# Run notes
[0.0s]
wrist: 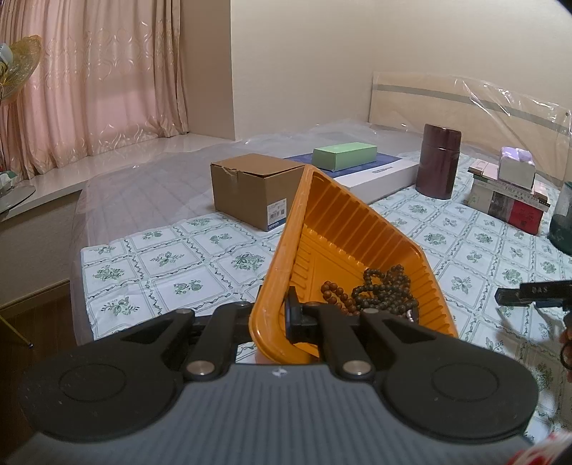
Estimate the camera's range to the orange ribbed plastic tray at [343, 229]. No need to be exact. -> 335 mm
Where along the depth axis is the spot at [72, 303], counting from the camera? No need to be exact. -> 287 mm
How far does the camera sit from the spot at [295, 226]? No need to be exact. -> 186 mm
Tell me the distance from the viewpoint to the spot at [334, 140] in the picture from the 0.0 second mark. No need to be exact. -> 1209 mm
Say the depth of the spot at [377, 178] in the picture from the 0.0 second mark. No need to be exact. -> 569 mm
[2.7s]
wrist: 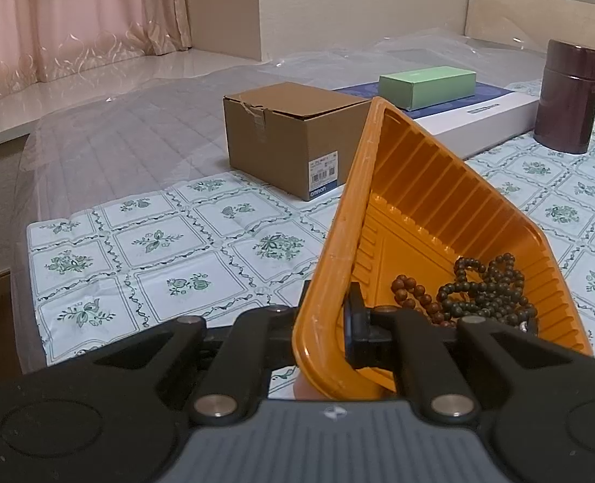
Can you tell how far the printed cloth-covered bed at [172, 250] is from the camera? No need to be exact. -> 392 mm
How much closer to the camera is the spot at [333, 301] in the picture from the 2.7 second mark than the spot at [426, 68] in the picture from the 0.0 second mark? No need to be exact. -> 1310 mm
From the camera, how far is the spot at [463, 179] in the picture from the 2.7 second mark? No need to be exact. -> 313 mm
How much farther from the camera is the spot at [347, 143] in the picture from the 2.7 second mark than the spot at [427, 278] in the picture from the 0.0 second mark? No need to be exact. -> 187 mm
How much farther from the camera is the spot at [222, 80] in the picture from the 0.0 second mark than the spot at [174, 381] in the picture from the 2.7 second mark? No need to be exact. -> 1139 mm
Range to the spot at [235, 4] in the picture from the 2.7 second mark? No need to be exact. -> 1253 mm
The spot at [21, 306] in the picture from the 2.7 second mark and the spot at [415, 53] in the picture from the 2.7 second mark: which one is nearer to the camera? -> the spot at [21, 306] in the picture from the 2.7 second mark
